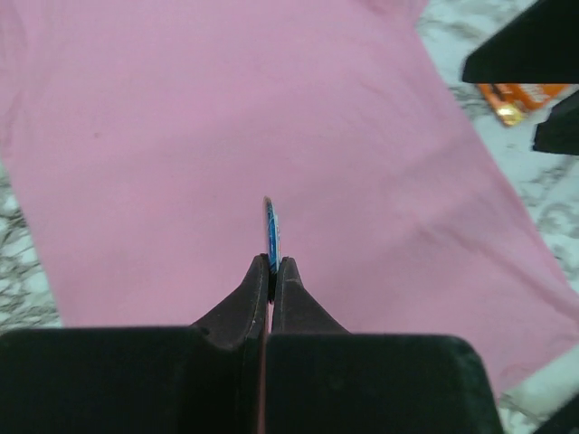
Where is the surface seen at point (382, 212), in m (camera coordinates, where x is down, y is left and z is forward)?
(-0.009, -0.093, 0.364)

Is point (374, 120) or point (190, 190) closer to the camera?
point (190, 190)

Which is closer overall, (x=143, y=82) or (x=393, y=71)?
(x=143, y=82)

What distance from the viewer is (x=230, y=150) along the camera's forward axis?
0.349m

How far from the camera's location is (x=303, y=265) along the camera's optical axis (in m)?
0.333

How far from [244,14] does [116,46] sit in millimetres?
143

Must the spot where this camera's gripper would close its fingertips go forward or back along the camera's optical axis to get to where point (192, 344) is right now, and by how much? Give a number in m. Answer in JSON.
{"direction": "back", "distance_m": 0.111}

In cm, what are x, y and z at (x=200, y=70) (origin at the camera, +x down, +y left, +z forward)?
(-15.7, 9.5, 36.6)

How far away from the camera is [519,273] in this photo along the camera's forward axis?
0.379 m

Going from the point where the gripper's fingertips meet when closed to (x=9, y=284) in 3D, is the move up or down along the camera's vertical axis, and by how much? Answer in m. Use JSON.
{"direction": "down", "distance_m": 0.032}

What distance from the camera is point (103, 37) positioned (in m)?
0.354

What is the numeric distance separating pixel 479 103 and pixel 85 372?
500mm

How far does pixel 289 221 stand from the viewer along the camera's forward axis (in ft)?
1.120

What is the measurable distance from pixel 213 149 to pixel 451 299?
0.280m

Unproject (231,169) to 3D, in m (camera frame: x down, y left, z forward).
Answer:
(-0.050, 0.059, 0.343)

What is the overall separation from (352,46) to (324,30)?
38 millimetres

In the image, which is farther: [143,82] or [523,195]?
[523,195]

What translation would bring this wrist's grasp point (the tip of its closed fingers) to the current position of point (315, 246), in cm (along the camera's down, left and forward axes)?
(0.5, -2.9, 19.1)

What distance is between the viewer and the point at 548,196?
0.418 meters

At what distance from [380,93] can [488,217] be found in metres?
0.184

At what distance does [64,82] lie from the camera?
333 mm

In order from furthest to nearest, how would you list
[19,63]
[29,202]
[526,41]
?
[19,63] > [29,202] > [526,41]

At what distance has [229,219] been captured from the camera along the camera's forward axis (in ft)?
1.082

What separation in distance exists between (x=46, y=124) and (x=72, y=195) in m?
0.074

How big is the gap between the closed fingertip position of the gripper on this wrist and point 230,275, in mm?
177

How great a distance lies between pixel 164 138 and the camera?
33.8cm

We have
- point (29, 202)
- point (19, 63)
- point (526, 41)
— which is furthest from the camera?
point (19, 63)
